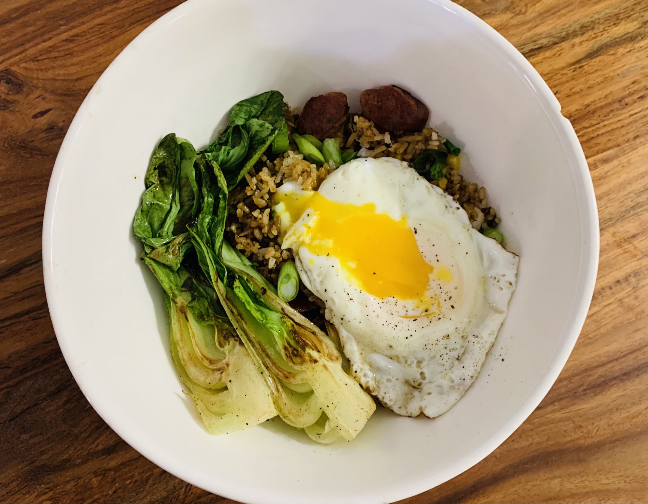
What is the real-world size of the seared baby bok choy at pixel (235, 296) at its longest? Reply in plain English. 5.1 inches, roughly.
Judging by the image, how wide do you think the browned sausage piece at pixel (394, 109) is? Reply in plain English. That'd be about 0.7 inches.
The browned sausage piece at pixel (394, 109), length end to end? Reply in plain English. I make the browned sausage piece at pixel (394, 109) about 1.1 inches.
